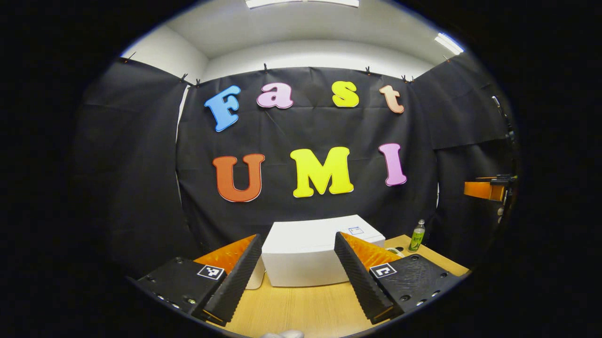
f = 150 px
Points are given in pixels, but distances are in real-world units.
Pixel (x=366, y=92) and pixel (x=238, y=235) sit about 1327 millimeters from each other.
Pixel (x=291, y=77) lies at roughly 829 millimeters from the camera.
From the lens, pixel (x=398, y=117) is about 824 millimeters away.
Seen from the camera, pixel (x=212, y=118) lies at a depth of 748 millimeters.
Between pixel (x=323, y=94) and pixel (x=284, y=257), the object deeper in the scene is pixel (x=323, y=94).
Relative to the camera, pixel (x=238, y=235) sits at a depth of 730 millimeters.
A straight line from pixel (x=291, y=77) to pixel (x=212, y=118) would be 596 millimeters long.
